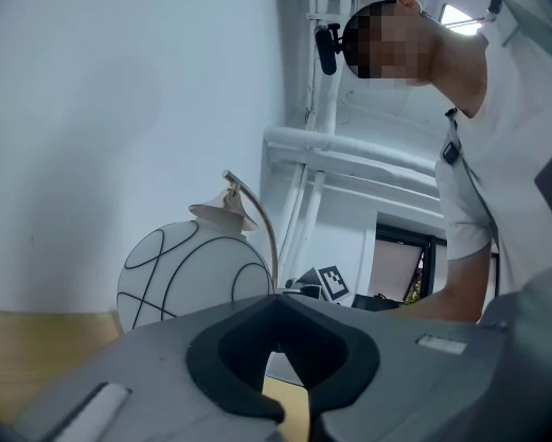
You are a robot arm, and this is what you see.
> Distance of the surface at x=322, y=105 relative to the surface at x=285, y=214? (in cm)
131 centimeters
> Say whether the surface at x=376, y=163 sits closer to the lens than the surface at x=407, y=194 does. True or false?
true
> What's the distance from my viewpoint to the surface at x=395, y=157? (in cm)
101 centimeters
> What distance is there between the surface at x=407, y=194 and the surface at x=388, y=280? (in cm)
99 centimeters
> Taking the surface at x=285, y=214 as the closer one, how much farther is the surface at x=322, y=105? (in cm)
23 centimeters
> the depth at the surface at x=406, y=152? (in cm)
148 centimeters
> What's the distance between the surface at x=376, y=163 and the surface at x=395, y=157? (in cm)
20 centimeters
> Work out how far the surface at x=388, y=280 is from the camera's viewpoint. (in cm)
163 centimeters
